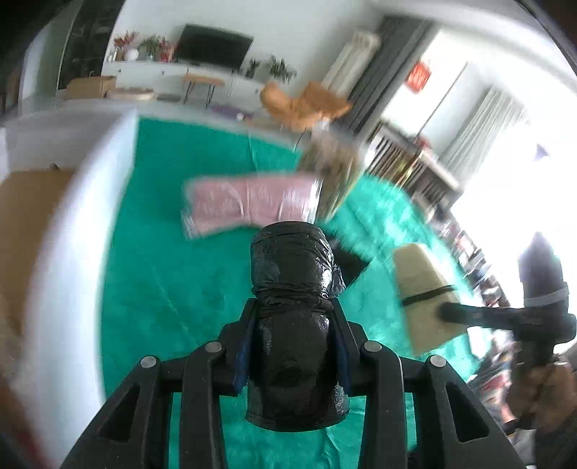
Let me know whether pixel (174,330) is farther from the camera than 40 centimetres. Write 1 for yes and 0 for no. 0
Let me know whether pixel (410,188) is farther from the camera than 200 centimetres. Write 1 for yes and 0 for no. 1
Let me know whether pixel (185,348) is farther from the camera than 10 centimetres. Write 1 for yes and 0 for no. 1
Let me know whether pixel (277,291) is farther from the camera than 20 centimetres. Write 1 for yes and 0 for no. 0
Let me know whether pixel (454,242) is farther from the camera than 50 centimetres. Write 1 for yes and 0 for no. 1
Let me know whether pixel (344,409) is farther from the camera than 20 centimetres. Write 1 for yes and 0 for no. 0
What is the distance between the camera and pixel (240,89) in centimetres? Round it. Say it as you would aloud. Two hundred thirteen centimetres.
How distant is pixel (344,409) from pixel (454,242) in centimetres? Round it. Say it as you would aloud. One hundred nineteen centimetres.
